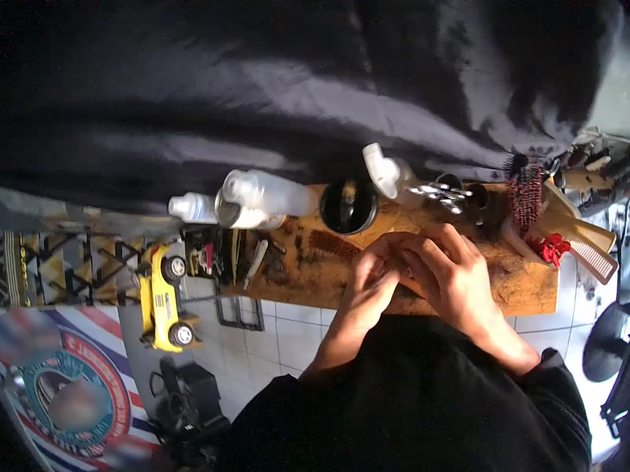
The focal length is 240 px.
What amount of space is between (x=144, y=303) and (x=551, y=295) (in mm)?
1825

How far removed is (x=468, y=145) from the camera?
227 millimetres

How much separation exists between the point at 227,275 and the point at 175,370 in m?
2.64

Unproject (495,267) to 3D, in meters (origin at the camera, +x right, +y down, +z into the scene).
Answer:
(0.282, 0.048, 0.300)

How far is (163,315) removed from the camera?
1.20 m

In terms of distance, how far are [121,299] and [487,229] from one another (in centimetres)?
283.5

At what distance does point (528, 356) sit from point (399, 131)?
13.34 inches

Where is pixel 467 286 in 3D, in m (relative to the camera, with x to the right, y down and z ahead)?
(0.143, 0.047, 0.192)

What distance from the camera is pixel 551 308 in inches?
9.42

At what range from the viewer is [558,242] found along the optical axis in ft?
0.58

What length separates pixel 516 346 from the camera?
20.1 centimetres

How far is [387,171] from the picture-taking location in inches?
9.41

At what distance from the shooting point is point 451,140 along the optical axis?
22.5 cm

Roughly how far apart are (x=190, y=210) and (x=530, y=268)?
2.142 feet

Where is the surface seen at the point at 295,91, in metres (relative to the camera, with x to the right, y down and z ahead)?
(-0.019, -0.122, 0.178)

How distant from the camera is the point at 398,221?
0.39m

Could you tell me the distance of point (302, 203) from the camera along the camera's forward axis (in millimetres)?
480
